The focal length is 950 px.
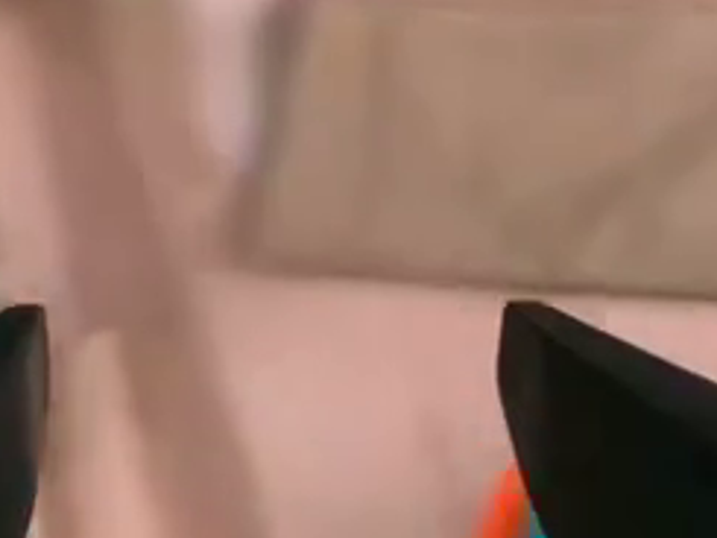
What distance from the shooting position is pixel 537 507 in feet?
0.344

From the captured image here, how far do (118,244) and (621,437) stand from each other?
1.038ft

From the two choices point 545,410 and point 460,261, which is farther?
point 460,261

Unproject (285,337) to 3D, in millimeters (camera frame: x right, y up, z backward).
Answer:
(-28, -25, -360)

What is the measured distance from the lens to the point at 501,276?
1.150ft

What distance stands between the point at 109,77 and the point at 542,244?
0.193 meters

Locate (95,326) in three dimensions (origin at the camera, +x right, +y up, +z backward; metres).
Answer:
(-0.105, -0.023, -0.371)

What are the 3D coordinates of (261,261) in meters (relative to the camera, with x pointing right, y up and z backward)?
(-0.038, 0.003, -0.369)

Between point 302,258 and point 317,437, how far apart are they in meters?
0.065

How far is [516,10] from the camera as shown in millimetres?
373

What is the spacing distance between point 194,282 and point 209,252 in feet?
0.043

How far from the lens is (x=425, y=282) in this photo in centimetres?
35.9

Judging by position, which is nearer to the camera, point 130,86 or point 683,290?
point 683,290

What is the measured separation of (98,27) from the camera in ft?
1.339

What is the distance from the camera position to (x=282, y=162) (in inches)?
14.35

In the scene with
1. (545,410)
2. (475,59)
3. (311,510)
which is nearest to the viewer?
(545,410)

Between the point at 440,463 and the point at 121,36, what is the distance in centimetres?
22.3

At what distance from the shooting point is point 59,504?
1.161 ft

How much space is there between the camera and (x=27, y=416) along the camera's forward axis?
0.299 feet

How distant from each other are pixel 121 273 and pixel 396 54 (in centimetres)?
14.0

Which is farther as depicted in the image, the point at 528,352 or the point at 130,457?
the point at 130,457

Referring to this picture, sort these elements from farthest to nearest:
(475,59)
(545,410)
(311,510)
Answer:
(475,59)
(311,510)
(545,410)

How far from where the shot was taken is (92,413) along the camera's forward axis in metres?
0.362
